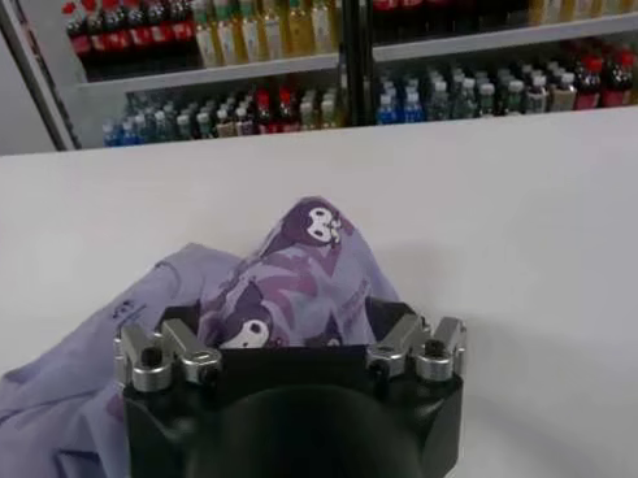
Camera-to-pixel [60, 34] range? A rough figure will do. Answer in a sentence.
Measured from the camera, pixel [60, 34] is 1.3 metres away.

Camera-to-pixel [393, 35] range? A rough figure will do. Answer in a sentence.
Measured from the camera, pixel [393, 35] is 1.3 metres away.

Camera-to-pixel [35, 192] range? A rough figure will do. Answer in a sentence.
Measured from the camera, pixel [35, 192] is 0.6 metres away.

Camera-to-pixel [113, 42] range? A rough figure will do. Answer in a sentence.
Measured from the camera, pixel [113, 42] is 1.3 metres away.

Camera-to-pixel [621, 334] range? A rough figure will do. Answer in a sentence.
Measured from the camera, pixel [621, 334] is 0.3 metres away.

